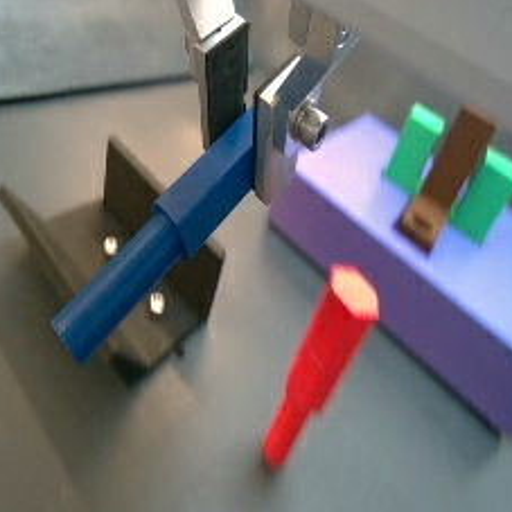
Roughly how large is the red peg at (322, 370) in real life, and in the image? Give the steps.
Actual size ≈ 9.2 cm
Endpoints: (287, 456), (362, 275)
Size in pixels = √((362 - 287)² + (456 - 275)²) = 196 px
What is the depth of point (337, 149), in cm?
37.3
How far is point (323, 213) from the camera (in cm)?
30.8
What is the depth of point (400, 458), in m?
0.226
